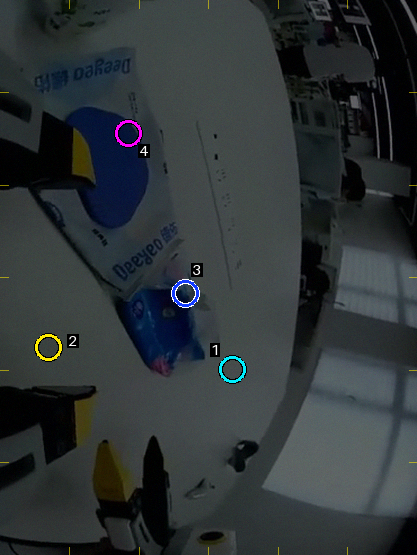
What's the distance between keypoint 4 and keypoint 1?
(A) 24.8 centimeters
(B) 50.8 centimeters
(B) 50.8 centimeters
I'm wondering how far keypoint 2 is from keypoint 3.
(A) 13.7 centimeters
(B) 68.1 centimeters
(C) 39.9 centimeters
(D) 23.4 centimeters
(A) 13.7 centimeters
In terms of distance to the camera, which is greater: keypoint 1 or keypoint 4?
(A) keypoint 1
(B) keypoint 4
(A) keypoint 1
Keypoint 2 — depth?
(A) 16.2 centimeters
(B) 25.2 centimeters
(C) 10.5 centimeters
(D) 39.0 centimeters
(A) 16.2 centimeters
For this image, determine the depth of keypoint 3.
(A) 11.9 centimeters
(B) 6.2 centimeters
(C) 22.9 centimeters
(C) 22.9 centimeters
